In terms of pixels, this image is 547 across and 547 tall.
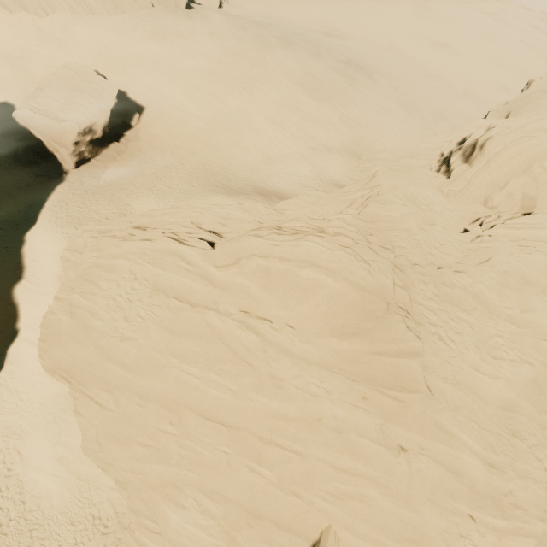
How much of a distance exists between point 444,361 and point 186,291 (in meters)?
12.3

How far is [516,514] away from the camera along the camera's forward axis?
423 inches

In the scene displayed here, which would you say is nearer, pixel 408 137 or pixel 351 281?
pixel 351 281

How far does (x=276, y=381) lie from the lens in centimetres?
1240

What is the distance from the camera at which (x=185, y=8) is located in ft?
138

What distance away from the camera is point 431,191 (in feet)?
71.1

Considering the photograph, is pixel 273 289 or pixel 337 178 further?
pixel 337 178

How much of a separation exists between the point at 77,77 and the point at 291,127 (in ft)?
80.5

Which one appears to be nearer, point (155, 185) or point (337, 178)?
point (155, 185)

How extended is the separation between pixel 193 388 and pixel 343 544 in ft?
28.9

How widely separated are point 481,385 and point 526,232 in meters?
10.5

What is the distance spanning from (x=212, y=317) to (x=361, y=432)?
313 inches

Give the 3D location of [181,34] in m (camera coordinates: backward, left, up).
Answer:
(-38.03, 12.78, 33.22)

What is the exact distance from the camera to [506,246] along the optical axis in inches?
610

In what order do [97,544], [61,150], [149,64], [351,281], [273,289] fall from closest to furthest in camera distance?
[351,281] < [273,289] < [97,544] < [61,150] < [149,64]

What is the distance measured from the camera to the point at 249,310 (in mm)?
13562

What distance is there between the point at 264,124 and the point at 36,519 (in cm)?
4244

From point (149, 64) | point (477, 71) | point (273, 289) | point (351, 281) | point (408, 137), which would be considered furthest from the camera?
point (477, 71)

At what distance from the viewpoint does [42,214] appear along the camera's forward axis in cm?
2569

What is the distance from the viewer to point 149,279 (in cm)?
1418

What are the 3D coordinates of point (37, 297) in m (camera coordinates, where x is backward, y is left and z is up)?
(-22.19, 19.17, -1.98)

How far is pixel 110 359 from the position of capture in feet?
41.7

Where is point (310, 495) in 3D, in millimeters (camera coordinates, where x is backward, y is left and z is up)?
(-11422, -1553, -9262)
